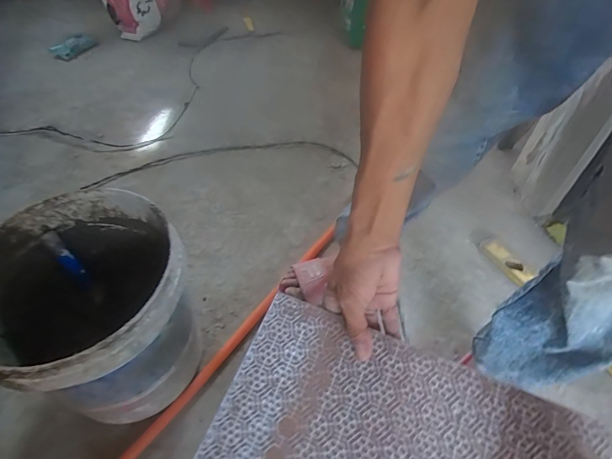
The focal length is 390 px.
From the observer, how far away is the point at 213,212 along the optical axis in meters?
1.04

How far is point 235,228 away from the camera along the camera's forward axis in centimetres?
100.3

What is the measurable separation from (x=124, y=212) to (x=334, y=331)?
437 millimetres

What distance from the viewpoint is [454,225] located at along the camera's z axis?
103.9 centimetres

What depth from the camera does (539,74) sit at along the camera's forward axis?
0.48m

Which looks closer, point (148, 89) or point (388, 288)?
point (388, 288)

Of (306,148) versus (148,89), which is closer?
(306,148)

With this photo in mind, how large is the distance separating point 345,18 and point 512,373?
56.72 inches

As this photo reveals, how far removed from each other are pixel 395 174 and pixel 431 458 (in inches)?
10.05

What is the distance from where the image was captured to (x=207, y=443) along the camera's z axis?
36.9 cm

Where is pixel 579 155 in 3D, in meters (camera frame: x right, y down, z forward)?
(0.602, -0.163, 0.891)

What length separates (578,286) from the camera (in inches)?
18.43

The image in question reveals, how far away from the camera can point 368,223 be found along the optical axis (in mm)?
379

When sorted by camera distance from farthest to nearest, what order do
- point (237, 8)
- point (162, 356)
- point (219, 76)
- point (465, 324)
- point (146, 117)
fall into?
point (237, 8) > point (219, 76) > point (146, 117) > point (465, 324) > point (162, 356)

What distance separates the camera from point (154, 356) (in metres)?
0.57

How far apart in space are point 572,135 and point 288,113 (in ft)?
3.36

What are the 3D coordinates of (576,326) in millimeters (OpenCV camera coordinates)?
(340, 122, 507)

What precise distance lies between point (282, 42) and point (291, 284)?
1352 millimetres

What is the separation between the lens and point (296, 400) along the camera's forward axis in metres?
0.38

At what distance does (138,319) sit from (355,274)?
28.7 cm

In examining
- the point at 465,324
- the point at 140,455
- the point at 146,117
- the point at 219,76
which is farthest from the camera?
the point at 219,76

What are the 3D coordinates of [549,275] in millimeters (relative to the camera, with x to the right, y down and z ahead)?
(337, 64, 556)

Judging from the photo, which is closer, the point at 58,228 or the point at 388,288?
the point at 388,288
